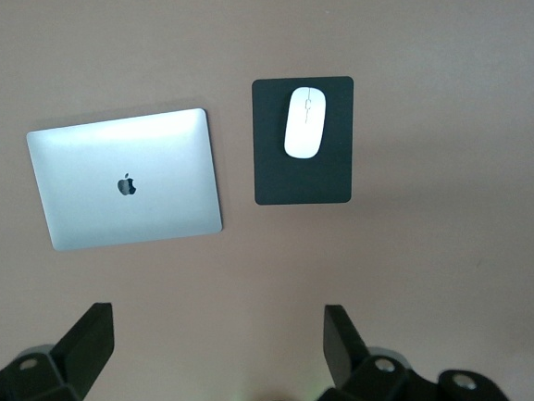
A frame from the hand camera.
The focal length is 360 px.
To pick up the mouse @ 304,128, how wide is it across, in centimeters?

5.9 centimeters

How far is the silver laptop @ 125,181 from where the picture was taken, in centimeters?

60.8 centimeters

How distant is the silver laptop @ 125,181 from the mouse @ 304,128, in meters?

0.311 meters

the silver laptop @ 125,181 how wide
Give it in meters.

0.210 meters

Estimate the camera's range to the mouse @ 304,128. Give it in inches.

22.4 inches

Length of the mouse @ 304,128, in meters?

0.112 meters

